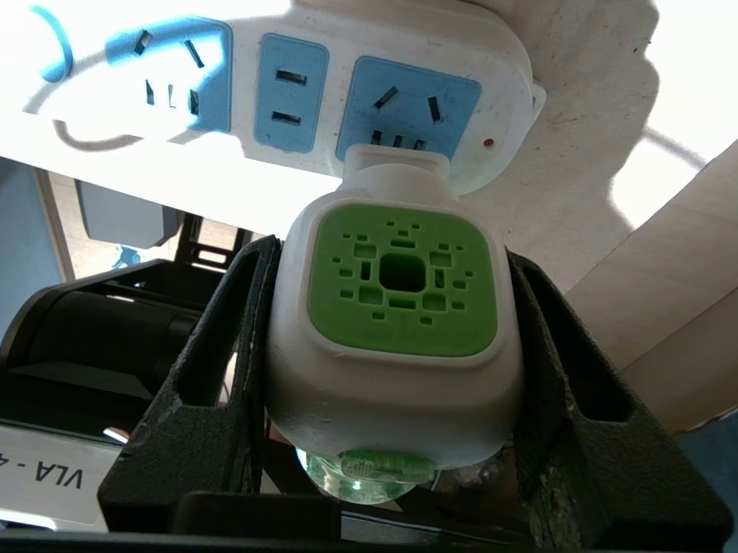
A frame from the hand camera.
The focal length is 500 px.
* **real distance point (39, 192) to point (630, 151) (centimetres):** 135.0
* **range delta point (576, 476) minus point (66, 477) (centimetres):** -24.9
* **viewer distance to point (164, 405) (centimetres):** 8.3
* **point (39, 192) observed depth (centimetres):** 117.3
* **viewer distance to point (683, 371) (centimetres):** 138.2
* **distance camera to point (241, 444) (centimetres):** 8.1
